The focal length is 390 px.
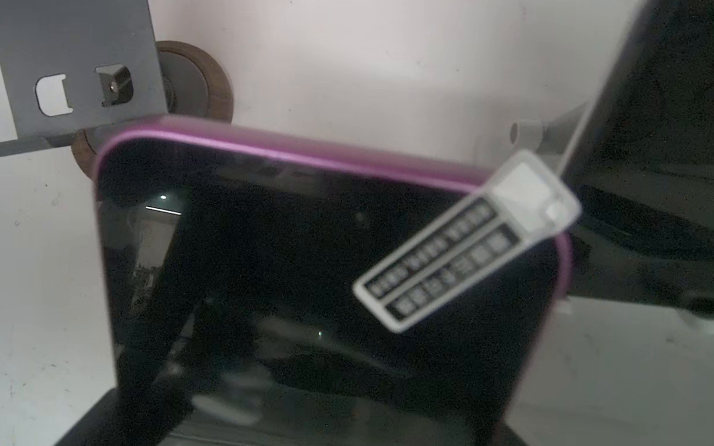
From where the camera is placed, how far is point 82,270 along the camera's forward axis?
0.18m

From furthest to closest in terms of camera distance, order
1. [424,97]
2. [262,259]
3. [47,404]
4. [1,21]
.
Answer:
[424,97] → [47,404] → [1,21] → [262,259]

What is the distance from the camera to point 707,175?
0.365 feet

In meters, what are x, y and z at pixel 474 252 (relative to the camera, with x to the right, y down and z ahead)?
(0.016, 0.004, 0.060)

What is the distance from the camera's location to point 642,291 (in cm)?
14.3

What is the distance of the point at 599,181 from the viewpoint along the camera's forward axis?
11.5 centimetres

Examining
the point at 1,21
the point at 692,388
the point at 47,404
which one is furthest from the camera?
the point at 692,388

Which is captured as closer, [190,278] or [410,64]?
[190,278]

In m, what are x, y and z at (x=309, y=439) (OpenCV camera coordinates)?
(-0.010, 0.039, 0.081)

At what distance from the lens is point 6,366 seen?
6.52 inches

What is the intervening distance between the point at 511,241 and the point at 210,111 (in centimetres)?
18.5

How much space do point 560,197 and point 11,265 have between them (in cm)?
23.9

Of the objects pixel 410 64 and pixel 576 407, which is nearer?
pixel 576 407

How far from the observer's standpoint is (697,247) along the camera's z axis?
12.8 centimetres

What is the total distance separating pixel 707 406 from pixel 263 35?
0.26 meters

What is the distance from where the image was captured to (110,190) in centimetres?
5.7

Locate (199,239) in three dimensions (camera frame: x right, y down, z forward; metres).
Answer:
(-0.026, 0.003, 0.061)

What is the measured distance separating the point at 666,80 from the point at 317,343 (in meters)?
0.09

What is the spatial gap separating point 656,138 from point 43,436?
0.782 feet

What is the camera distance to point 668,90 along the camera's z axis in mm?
97

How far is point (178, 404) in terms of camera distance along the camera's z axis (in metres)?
0.08

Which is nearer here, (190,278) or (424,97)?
(190,278)

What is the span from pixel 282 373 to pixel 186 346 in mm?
18
